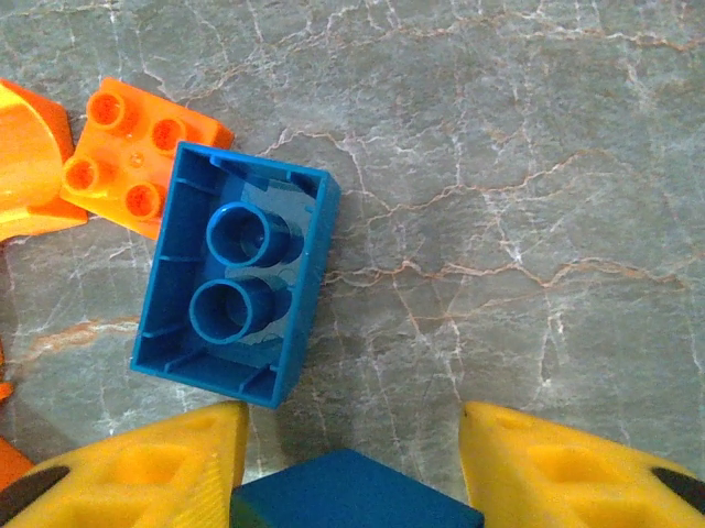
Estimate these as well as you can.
**Would the blue lego at (196, 347) need to move right or left in this photo to end up aligned with the gripper?**
right

**The camera is staying still. Which way should the orange brick at (118, 171) move so it's centred from side to side in the photo?**
right

**To get to the blue lego at (196, 347), what vertical direction in the photo does the orange brick at (118, 171) need to move in?**
down

